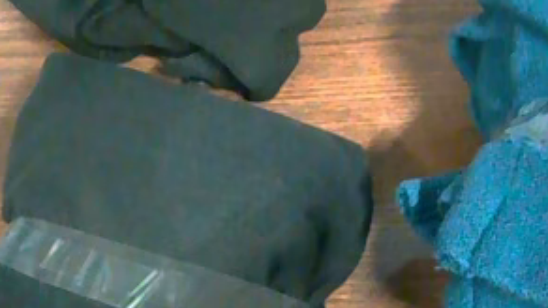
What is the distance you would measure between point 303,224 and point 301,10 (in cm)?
9.4

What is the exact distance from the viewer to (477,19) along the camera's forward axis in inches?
8.00

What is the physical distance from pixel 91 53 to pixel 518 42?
0.163m

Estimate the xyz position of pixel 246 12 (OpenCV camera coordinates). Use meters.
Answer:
(-0.010, -0.053, 0.221)

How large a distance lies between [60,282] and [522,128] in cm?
13.4

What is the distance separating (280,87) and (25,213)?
104 mm

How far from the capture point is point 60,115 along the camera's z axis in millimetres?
188

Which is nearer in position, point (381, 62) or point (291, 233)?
point (291, 233)

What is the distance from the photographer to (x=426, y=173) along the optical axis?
0.740 feet

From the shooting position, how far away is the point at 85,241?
173mm

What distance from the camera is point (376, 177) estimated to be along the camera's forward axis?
225mm

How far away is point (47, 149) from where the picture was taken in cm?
18.4

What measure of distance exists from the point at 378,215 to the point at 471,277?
66 millimetres

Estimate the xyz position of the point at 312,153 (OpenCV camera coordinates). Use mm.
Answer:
(12, -1, 192)

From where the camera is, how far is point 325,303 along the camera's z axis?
0.202m

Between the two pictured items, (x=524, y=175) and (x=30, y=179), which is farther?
(x=30, y=179)

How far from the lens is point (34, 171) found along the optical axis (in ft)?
0.596

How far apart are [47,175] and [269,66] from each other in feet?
0.288

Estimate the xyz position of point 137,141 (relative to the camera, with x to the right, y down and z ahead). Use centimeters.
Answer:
(-4.1, -0.4, 18.4)

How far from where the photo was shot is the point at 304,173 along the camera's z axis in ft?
0.616

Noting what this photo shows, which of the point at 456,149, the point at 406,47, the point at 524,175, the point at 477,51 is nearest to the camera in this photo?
the point at 524,175

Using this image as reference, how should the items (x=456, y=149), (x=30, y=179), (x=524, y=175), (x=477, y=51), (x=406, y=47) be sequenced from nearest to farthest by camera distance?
(x=524, y=175) → (x=30, y=179) → (x=477, y=51) → (x=456, y=149) → (x=406, y=47)

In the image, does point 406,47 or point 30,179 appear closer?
point 30,179
